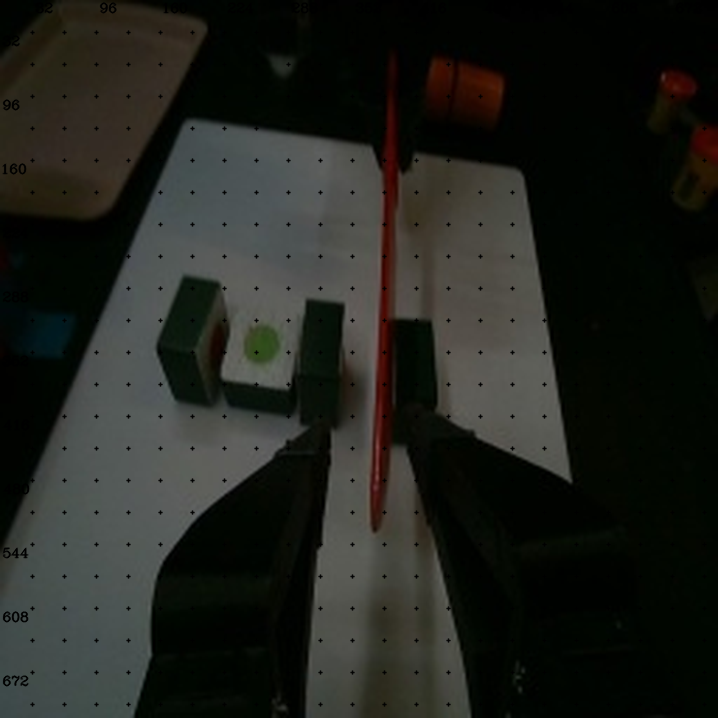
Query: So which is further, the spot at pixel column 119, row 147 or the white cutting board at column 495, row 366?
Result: The spot at pixel column 119, row 147
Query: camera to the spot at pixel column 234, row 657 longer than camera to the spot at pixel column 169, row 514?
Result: No
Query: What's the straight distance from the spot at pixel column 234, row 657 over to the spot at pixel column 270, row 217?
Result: 10.2 inches
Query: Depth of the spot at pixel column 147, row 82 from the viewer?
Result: 13.9 inches
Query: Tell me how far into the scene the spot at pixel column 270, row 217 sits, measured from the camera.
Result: 11.9 inches
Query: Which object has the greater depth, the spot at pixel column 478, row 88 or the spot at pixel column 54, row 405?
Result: The spot at pixel column 478, row 88
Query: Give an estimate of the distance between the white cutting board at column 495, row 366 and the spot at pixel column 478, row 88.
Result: 7.1 inches
